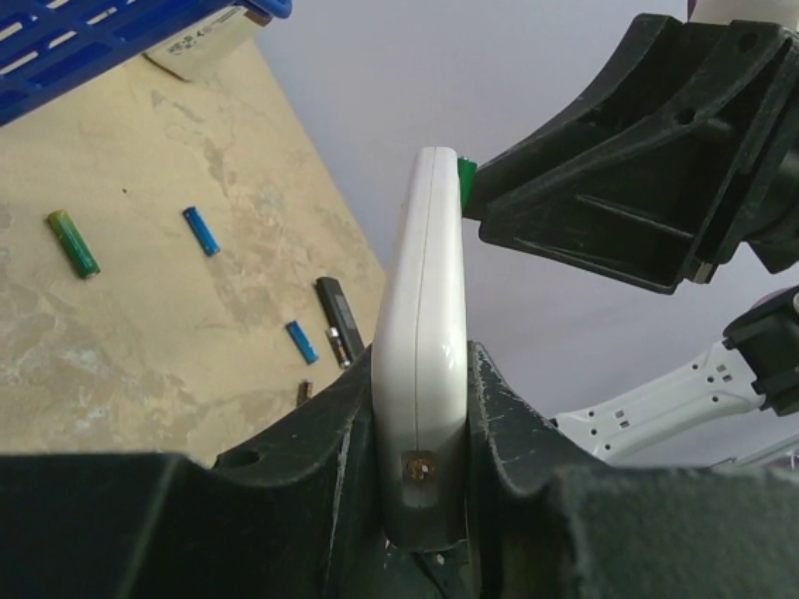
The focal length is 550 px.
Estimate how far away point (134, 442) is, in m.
0.30
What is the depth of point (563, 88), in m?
0.79
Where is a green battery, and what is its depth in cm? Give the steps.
Pixel: (61, 223)
Edges: (55, 212), (91, 276)
Span in pixels = sqrt((91 - 55)**2 + (276 - 212)**2) = 73 px
Physical span ~ 4.4 cm
Distance from the camera = focal length * physical span / span in pixels = 550 * 4.4 / 73 = 33.2 cm
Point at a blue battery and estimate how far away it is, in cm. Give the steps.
Pixel: (202, 232)
Edges: (188, 207), (214, 254)
Span in pixels = sqrt((214 - 188)**2 + (254 - 207)**2) = 54 px
Physical span ~ 4.4 cm
Distance from the camera = focal length * physical span / span in pixels = 550 * 4.4 / 54 = 44.8 cm
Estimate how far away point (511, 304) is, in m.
0.84
